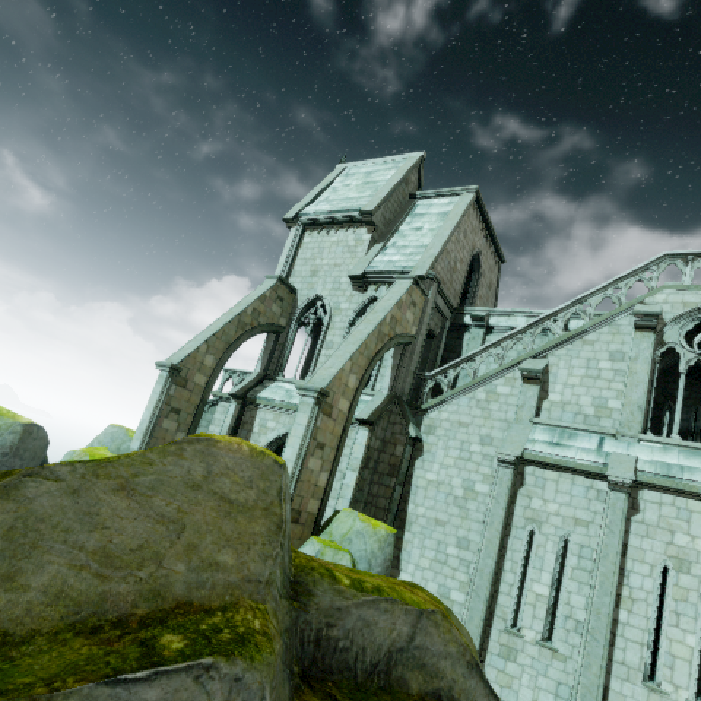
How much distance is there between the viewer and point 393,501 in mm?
16717

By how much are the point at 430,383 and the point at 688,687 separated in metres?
11.5

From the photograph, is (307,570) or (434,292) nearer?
(307,570)

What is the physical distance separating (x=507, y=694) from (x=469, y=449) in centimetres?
741

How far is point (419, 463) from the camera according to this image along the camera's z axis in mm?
17372

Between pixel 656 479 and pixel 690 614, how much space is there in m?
3.36

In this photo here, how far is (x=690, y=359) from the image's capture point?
1449cm

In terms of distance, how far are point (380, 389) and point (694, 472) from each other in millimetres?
10406

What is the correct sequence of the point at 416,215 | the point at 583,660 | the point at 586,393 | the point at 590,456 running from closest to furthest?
the point at 583,660
the point at 590,456
the point at 586,393
the point at 416,215

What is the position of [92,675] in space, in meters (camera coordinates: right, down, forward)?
(-2.05, 2.59, 3.57)

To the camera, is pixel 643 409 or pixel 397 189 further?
pixel 397 189

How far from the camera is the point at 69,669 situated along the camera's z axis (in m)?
3.65

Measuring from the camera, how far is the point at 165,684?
366cm

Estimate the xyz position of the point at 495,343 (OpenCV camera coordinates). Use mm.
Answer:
(5535, -196, 17720)

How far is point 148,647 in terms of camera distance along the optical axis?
3983mm

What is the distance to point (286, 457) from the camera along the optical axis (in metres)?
13.5

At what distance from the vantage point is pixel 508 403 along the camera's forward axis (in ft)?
54.7

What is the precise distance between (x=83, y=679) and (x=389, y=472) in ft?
46.4

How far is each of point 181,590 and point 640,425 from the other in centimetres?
1409

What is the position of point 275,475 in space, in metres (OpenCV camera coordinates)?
(-1.01, 1.70, 6.21)

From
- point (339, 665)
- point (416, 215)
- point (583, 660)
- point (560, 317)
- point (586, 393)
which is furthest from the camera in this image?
point (416, 215)

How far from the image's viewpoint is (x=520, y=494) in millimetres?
14311

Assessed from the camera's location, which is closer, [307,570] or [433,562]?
[307,570]
